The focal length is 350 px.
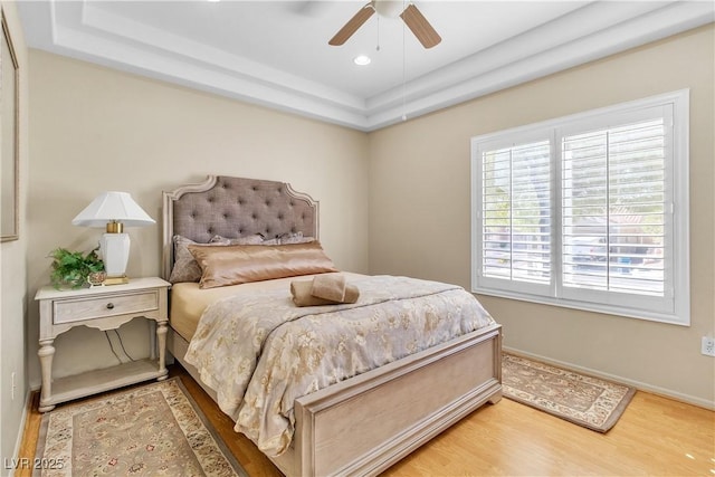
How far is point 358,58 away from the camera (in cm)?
316

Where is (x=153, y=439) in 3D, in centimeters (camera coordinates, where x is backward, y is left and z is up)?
(-190, 112, -110)

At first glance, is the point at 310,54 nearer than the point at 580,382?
No

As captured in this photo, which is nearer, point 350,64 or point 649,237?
point 649,237

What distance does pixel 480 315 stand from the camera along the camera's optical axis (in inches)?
90.8

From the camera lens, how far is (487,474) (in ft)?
5.41

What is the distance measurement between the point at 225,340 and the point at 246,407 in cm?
39

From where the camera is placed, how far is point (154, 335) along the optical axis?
9.46ft

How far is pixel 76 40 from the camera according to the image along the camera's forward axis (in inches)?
97.1

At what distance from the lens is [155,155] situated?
293 cm

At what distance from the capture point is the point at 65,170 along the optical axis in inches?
100

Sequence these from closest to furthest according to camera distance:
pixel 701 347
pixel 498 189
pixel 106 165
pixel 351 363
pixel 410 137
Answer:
pixel 351 363 < pixel 701 347 < pixel 106 165 < pixel 498 189 < pixel 410 137

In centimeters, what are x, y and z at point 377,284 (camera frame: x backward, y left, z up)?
(-230, -13, -30)

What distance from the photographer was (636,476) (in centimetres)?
163

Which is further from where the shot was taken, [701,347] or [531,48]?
[531,48]

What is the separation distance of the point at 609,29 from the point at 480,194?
151cm

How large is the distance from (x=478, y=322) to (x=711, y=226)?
5.16ft

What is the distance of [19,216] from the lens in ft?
6.38

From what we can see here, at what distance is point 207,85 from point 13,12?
50.6 inches

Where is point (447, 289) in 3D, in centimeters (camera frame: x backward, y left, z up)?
(-224, -58, -33)

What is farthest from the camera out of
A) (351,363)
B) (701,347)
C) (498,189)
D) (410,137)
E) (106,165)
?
(410,137)

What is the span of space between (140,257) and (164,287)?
0.51m

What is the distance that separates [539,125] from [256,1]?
7.85ft
